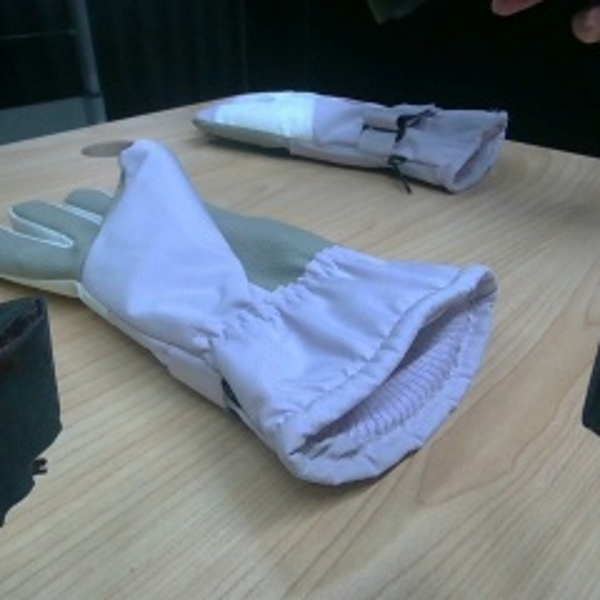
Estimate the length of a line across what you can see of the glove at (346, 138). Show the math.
Physical span ≈ 24.2 cm
Edge pixels: (195, 124), (499, 154)
Span in the image = sqrt((499 - 195)^2 + (154 - 124)^2) = 305 px
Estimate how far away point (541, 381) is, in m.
0.200
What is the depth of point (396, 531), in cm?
14.9
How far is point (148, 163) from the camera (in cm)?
25.0
